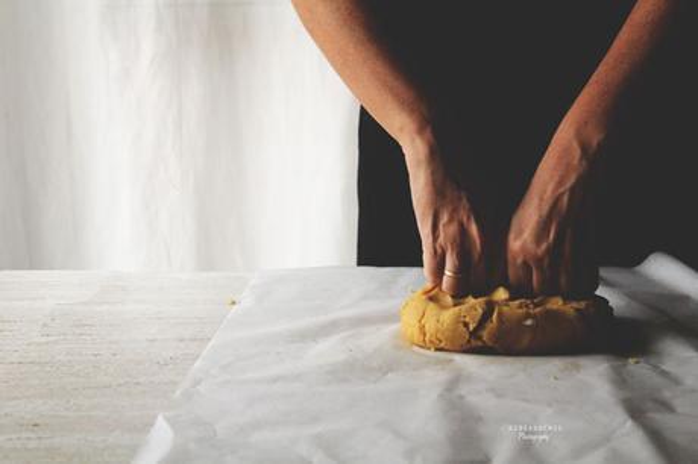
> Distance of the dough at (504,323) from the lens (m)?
Somewhere near 1.24 metres.
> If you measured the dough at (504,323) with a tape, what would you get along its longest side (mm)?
It measures roughly 210 millimetres.
